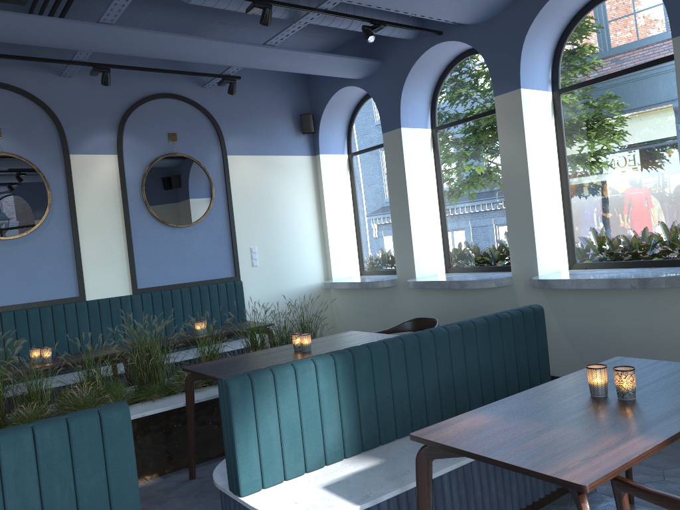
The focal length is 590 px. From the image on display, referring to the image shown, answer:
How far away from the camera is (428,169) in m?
6.76

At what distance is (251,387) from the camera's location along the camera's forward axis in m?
2.52

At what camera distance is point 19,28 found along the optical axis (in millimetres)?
4614

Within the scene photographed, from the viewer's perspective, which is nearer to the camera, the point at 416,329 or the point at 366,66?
the point at 416,329

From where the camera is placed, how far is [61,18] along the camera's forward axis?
15.3ft

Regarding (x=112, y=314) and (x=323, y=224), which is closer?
(x=112, y=314)

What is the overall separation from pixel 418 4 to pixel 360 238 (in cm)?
372

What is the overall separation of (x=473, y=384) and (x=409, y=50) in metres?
4.18

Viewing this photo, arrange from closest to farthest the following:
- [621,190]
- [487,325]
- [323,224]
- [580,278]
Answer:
1. [487,325]
2. [580,278]
3. [621,190]
4. [323,224]

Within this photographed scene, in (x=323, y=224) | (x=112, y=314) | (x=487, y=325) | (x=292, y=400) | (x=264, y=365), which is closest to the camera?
(x=292, y=400)

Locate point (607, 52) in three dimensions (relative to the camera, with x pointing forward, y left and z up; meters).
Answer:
(5.09, -2.31, 1.75)

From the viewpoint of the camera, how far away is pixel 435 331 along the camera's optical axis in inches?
126

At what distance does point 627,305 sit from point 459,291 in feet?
5.76

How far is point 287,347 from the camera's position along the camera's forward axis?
4.29 m

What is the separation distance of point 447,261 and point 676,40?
10.7 feet

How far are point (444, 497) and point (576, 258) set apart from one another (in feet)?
11.7

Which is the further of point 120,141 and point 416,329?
point 120,141

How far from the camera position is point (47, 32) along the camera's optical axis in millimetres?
4731

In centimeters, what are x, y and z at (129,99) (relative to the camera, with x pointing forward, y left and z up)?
(650, 233, 171)

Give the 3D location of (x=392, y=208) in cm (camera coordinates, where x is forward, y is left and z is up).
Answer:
(678, -60, 53)

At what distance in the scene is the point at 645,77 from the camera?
4.85 meters

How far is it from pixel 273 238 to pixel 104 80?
8.88ft

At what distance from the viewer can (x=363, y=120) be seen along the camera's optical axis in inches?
308
